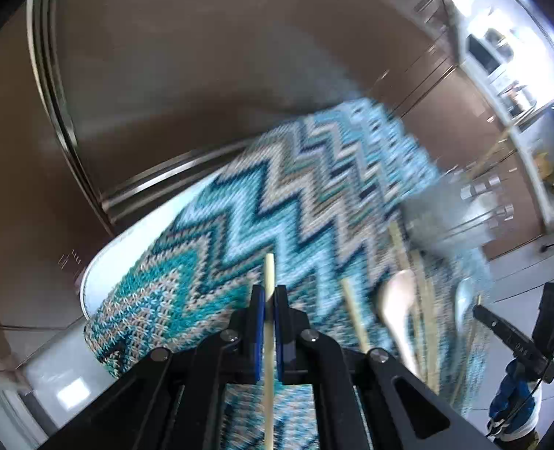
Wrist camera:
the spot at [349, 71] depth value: 0.237 metres.
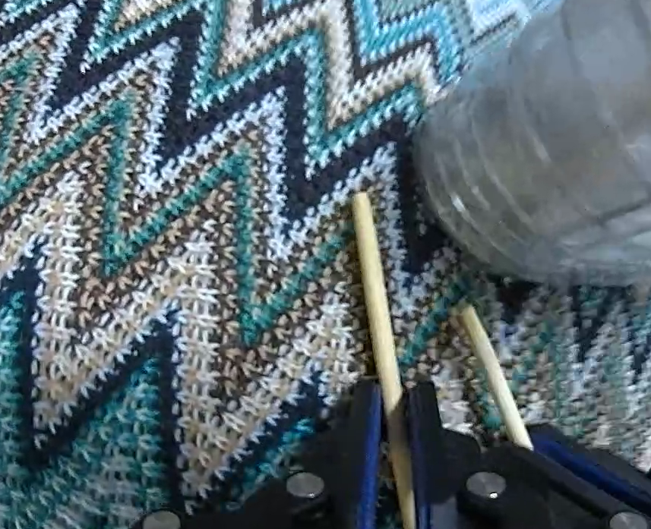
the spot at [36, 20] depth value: 0.116 metres.
